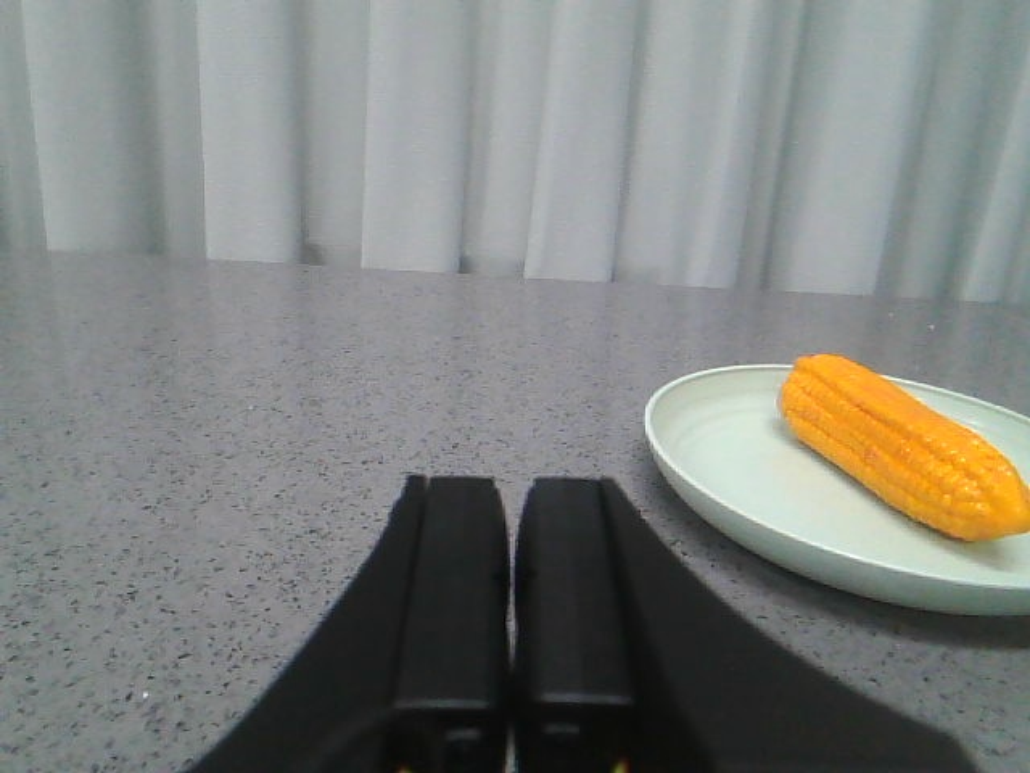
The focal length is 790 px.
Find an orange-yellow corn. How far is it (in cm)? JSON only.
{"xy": [927, 466], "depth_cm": 31.1}
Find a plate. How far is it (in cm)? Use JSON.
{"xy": [725, 446], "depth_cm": 38.3}
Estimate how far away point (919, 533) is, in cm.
31.8
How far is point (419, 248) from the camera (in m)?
0.708
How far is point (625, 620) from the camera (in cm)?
8.5
